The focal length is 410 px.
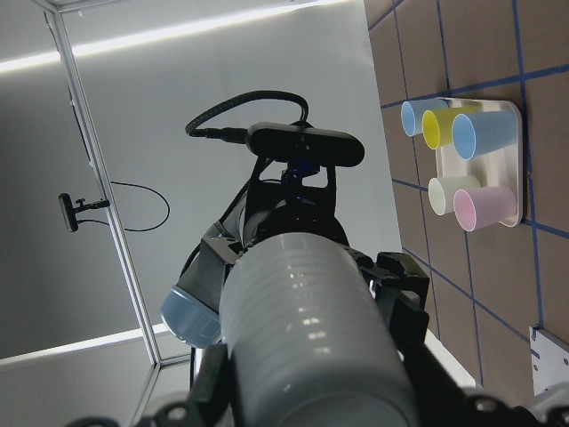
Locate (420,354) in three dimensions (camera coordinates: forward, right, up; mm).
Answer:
(141, 46, -48)

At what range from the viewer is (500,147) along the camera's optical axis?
2.213 ft

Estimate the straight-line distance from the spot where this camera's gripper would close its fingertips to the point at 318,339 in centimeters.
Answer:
4.0

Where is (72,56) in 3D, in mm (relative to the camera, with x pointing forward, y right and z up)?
(1249, -648, 476)

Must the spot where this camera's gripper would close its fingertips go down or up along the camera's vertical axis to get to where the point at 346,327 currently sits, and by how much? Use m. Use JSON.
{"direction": "up", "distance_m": 0.021}

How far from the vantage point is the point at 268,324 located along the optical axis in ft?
0.451

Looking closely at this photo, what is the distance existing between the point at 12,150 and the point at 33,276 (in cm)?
69.0

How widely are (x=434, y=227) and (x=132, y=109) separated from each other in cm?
160.3

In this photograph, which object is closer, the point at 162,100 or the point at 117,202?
the point at 117,202

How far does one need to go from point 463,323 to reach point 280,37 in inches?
62.04

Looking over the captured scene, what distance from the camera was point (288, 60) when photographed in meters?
2.051

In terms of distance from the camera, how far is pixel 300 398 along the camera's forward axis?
113 millimetres

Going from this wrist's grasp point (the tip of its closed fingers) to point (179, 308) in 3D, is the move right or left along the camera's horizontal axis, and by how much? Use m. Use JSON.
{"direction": "left", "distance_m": 0.119}

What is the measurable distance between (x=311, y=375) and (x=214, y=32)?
2.133 m

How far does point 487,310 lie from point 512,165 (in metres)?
0.366

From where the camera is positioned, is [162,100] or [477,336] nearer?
[477,336]

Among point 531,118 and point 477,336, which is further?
point 477,336

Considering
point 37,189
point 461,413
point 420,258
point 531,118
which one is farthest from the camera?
point 37,189

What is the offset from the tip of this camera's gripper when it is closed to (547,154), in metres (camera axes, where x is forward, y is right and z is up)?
(0.457, 0.379, 0.146)

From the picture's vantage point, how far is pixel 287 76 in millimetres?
2066

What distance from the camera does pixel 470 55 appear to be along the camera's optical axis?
76.0 cm

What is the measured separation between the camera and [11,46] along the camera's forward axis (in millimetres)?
2008

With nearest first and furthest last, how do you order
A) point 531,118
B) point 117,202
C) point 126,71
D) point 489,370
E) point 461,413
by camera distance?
1. point 461,413
2. point 531,118
3. point 489,370
4. point 117,202
5. point 126,71

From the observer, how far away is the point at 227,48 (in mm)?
2024

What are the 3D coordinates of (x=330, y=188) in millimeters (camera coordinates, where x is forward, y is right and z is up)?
(323, 34, 20)

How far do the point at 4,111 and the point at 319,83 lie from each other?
5.236 feet

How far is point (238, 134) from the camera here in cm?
33.3
